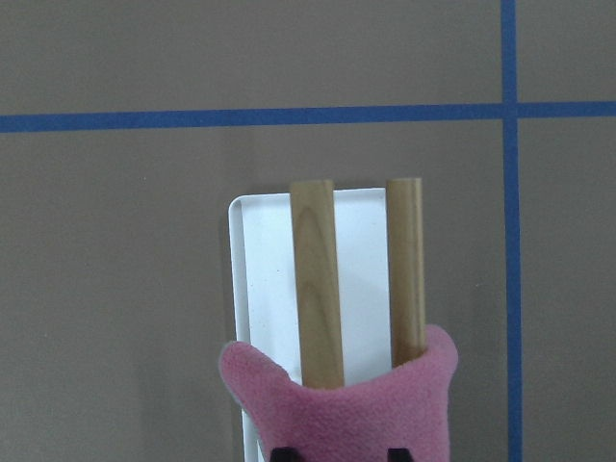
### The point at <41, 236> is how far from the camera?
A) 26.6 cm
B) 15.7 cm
A

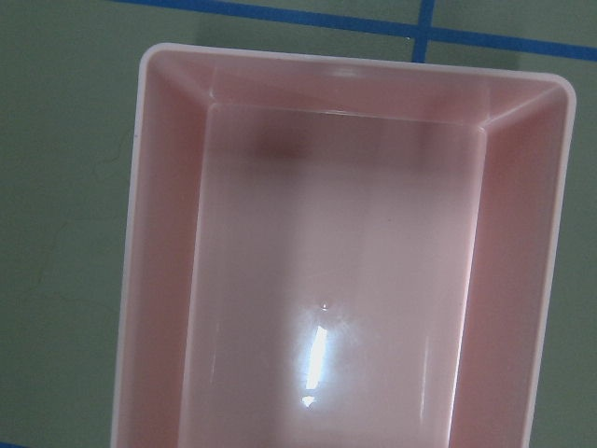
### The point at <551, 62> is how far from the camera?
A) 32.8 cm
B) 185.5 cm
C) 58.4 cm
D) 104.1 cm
A

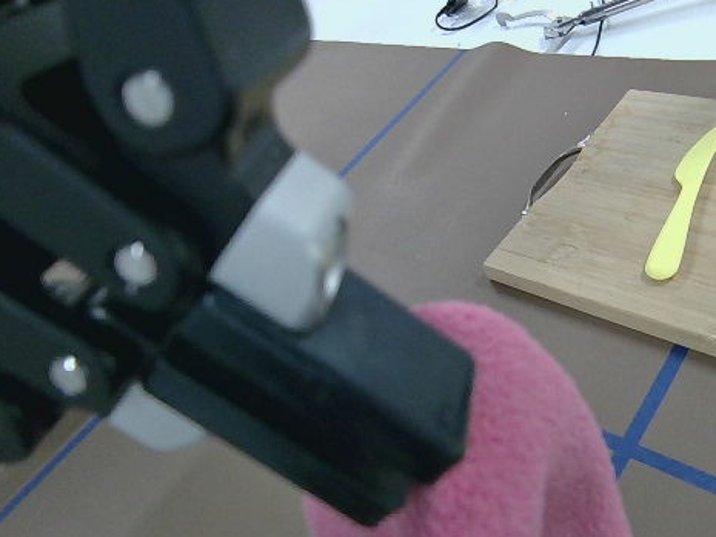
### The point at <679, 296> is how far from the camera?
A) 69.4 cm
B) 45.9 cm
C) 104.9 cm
B

